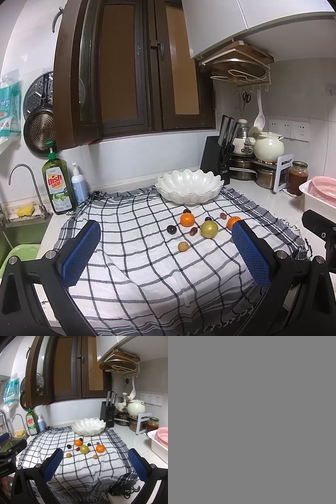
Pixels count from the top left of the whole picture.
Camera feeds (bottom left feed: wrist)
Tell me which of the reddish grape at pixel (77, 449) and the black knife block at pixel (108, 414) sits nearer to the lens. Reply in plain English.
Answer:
Comparing the reddish grape at pixel (77, 449) with the black knife block at pixel (108, 414), the nearer to the camera is the reddish grape.
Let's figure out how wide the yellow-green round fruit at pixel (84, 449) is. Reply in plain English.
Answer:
The width across the yellow-green round fruit at pixel (84, 449) works out to 0.05 m.
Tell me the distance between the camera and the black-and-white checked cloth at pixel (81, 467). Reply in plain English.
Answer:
The photo places the black-and-white checked cloth at pixel (81, 467) at a depth of 0.32 m.
